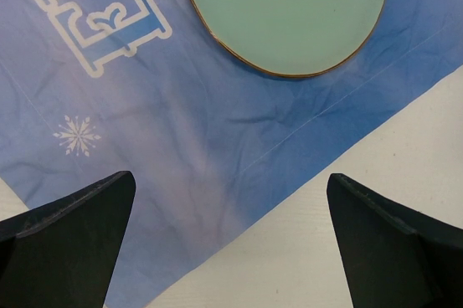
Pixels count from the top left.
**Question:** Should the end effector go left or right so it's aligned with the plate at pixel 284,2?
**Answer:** right

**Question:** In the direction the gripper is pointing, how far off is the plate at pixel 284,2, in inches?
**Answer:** Approximately 8.2 in.

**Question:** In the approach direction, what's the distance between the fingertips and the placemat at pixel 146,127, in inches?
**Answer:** Roughly 4.1 in.

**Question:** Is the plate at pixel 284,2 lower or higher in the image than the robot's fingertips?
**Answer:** The plate at pixel 284,2 is higher in the image.

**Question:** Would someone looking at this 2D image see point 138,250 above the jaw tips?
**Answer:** No.

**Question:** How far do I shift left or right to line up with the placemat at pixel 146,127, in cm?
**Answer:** I'd say 7.6 cm left.

